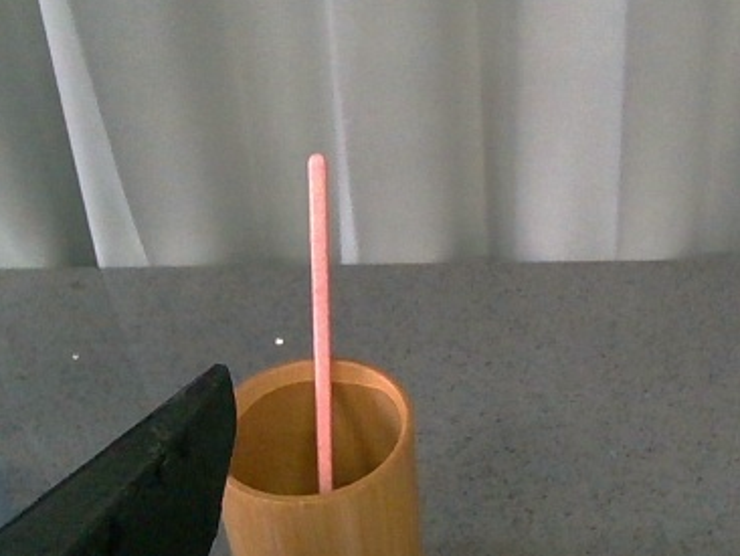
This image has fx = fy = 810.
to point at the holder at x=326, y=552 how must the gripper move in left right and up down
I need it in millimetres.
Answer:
67 mm left, 189 mm down
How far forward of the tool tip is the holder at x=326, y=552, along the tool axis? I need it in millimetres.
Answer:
117 mm
